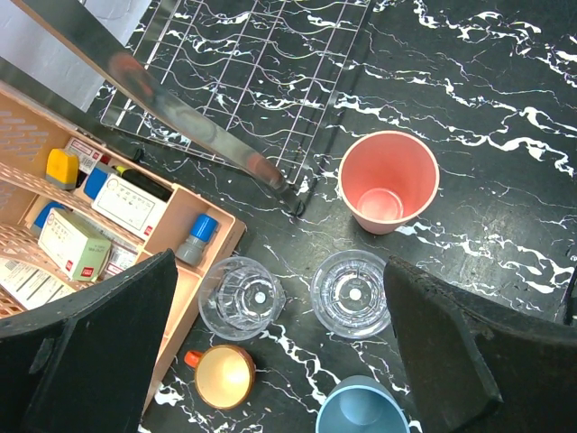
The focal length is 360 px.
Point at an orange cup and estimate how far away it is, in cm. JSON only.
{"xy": [225, 370], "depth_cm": 38.3}
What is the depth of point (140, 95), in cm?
22.2
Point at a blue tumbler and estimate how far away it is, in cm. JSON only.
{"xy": [359, 406], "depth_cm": 38.7}
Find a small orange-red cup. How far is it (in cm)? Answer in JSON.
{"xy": [389, 170], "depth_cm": 38.9}
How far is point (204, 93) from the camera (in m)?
0.529
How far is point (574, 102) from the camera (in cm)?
41.6
